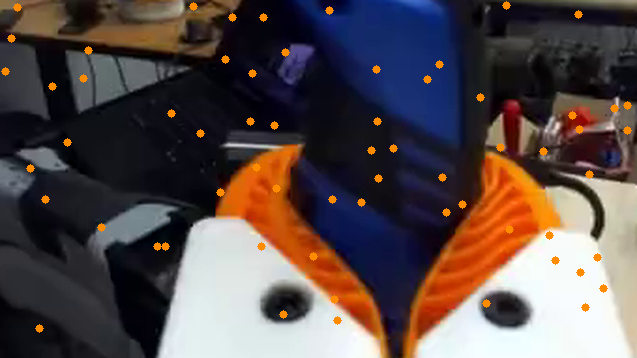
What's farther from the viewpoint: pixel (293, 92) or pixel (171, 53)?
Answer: Pixel (171, 53).
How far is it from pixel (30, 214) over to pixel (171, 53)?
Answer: 125.6 cm.
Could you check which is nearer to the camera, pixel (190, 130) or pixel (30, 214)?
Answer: Pixel (30, 214).
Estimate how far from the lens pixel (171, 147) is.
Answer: 100.0 cm.
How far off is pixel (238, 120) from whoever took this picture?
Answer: 105.6 cm.
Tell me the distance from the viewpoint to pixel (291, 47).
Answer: 101.9 cm.
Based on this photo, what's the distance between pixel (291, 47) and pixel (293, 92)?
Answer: 7.6 cm.
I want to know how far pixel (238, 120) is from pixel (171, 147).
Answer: 11.3 cm.
